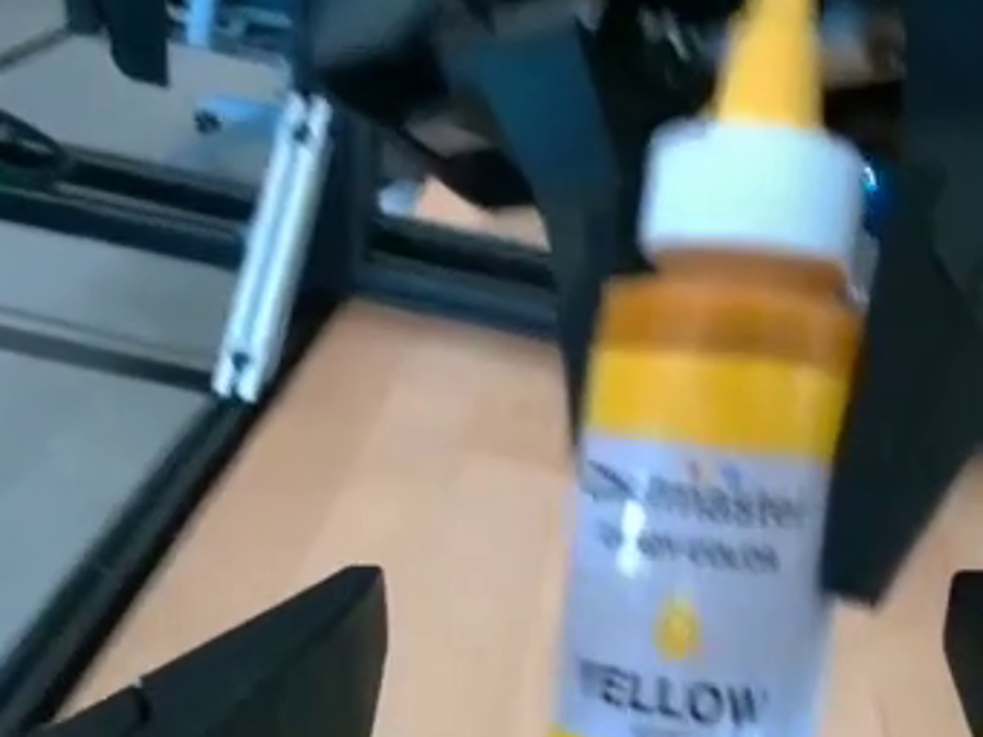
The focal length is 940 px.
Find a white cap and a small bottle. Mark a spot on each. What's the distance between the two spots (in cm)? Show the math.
White cap: at (753, 192), depth ≈ 11.0 cm
Small bottle: at (701, 527), depth ≈ 10.7 cm
Difference in the image plane ≈ 3.9 cm
Depth difference = 11.0 - 10.7 = 0.3 cm
Straight-line distance = sqrt(difference in the image plane^2 + depth difference^2) = sqrt(3.9^2 + 0.3^2) = 3.9 cm
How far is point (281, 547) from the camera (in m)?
0.380
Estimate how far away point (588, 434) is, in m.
0.117
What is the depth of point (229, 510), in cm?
39.3
